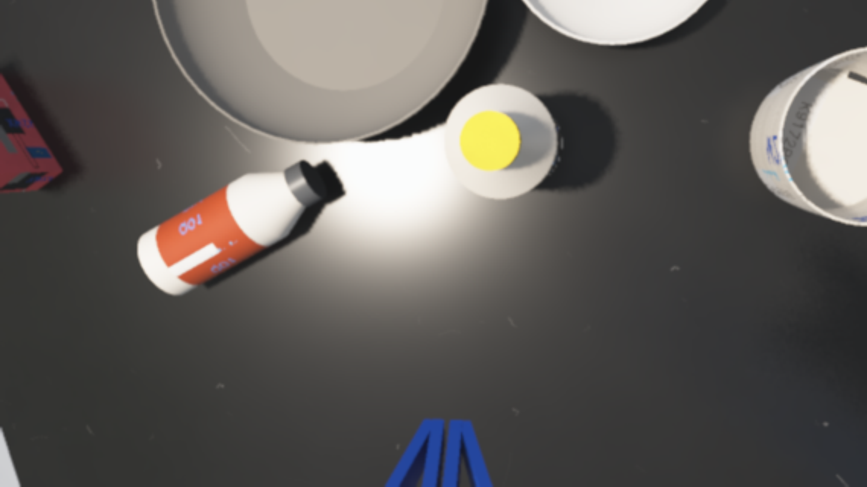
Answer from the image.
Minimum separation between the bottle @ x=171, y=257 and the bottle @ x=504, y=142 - 0.103 meters
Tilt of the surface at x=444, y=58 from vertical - 43°
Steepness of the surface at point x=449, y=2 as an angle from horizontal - 35°
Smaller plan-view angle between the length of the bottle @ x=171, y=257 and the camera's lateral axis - 29°
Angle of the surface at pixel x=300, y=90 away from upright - 54°
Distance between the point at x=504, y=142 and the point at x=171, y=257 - 0.262 meters
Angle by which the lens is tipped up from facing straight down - 15°
